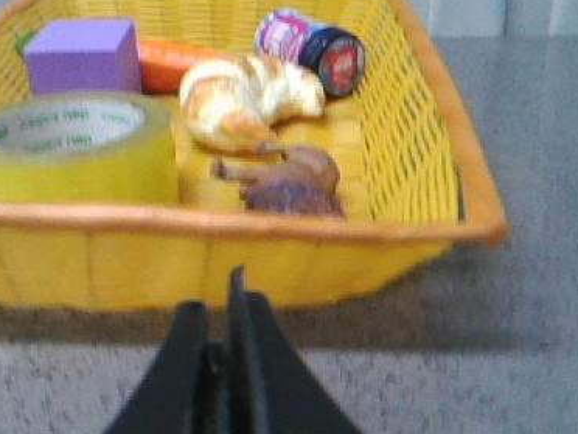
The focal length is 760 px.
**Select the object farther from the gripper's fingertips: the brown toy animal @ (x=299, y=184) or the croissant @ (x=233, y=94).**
the croissant

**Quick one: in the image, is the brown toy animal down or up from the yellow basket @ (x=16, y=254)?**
up

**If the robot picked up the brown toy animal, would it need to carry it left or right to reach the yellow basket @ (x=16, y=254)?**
left

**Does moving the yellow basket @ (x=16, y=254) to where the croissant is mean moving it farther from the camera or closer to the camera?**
farther

